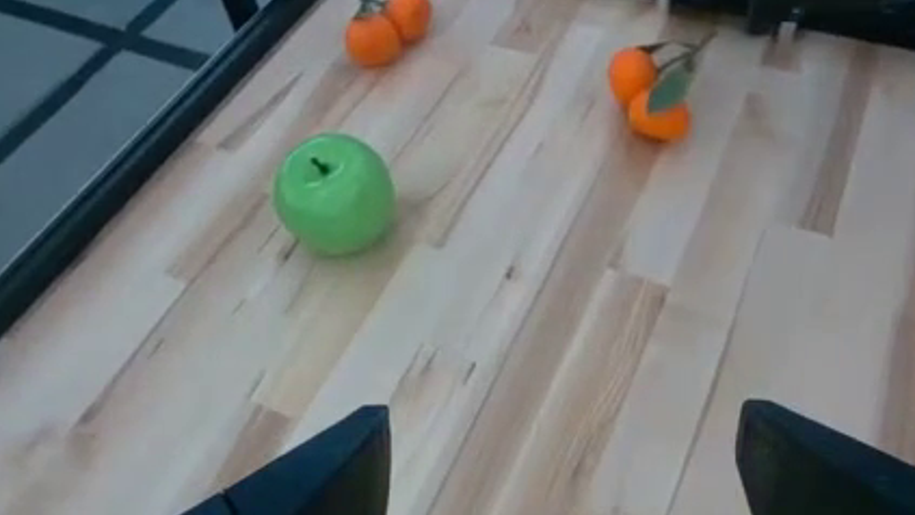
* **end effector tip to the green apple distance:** 364 millimeters
